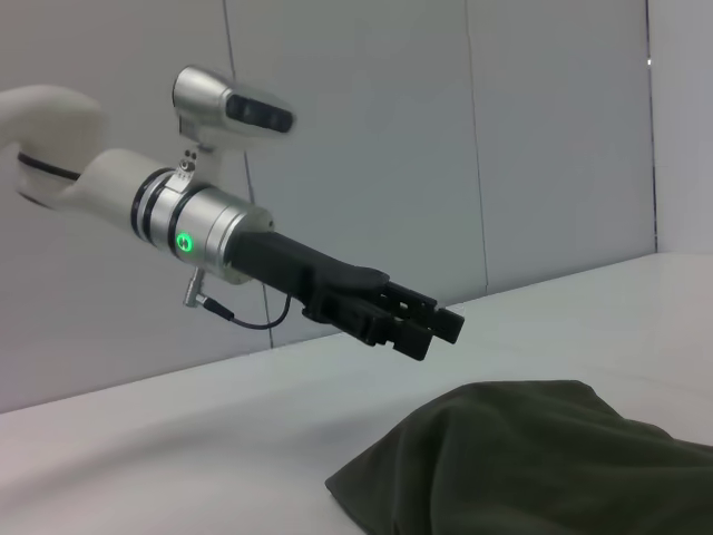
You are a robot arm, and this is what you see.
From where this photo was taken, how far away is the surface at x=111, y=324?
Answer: 822 mm.
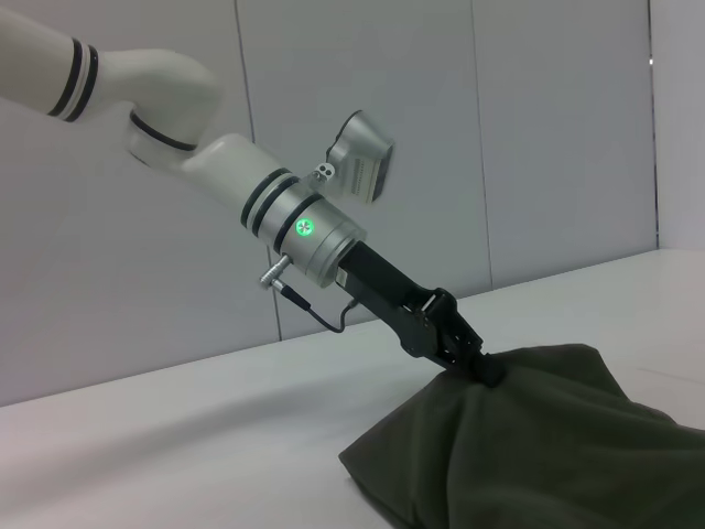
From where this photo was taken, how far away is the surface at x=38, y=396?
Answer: 789 mm.
